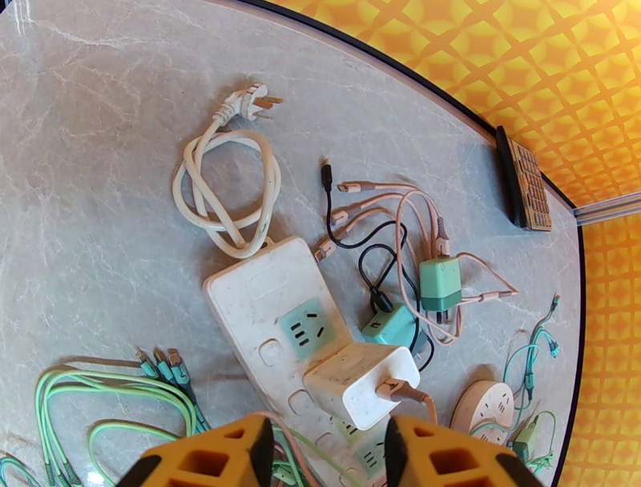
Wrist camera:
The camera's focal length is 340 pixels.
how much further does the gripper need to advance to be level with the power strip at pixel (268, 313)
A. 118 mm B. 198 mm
A

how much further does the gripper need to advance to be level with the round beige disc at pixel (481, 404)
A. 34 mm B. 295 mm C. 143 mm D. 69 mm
C

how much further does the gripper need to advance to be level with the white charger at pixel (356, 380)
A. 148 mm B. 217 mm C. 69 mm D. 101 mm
C

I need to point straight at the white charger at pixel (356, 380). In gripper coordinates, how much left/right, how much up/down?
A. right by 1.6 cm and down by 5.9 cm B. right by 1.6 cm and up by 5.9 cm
A

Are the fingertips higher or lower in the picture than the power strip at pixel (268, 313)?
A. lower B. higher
A

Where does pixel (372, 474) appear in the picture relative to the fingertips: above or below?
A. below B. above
A

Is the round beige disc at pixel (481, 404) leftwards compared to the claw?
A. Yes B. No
B

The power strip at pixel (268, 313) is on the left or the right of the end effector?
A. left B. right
A

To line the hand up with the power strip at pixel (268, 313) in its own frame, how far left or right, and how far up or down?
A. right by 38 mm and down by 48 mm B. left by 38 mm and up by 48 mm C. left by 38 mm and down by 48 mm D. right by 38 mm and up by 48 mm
C

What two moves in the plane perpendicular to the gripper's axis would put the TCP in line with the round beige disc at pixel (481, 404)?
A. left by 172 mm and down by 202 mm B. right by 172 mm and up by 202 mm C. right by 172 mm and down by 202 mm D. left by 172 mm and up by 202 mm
C

